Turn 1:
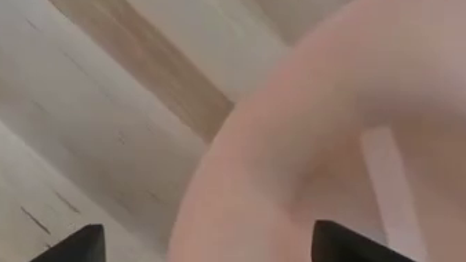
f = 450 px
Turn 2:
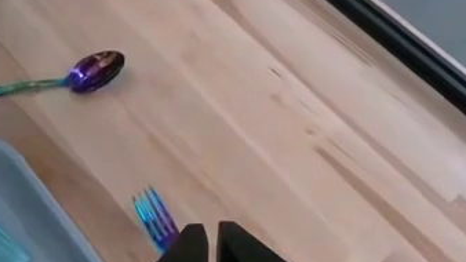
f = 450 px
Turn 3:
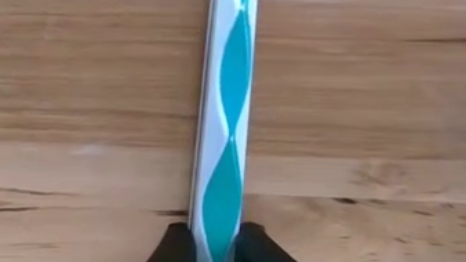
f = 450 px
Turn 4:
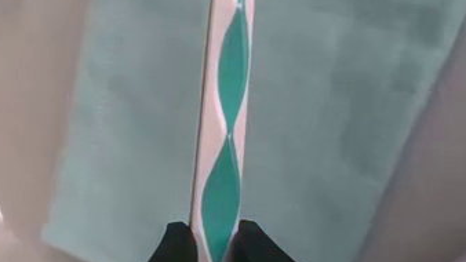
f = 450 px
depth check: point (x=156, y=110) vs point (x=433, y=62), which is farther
point (x=156, y=110)
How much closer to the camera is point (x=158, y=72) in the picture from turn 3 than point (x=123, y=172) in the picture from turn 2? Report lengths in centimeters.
33.4 cm
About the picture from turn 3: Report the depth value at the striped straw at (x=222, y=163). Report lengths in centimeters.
9.0 cm
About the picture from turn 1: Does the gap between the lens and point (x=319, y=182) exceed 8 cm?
yep
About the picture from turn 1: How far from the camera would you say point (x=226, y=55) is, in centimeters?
16.2 cm
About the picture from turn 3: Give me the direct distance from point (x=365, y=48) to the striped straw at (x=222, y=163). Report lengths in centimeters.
3.3 cm
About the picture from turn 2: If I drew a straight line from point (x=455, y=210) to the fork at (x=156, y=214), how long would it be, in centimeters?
27.3 cm
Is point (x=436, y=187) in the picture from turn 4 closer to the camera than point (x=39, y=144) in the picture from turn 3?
nope
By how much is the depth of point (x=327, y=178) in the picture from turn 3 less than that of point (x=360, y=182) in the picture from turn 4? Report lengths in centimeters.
3.8 cm
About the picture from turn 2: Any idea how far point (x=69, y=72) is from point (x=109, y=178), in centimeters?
12.7 cm
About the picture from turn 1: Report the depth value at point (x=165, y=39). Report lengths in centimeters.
15.9 cm
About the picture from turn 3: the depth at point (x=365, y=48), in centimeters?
8.6 cm
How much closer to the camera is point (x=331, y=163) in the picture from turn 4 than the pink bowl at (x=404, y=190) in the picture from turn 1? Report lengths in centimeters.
3.6 cm
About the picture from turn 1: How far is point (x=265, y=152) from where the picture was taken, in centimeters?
16.4 cm
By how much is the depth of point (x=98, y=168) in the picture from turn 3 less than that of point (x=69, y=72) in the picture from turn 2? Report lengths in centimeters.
36.6 cm
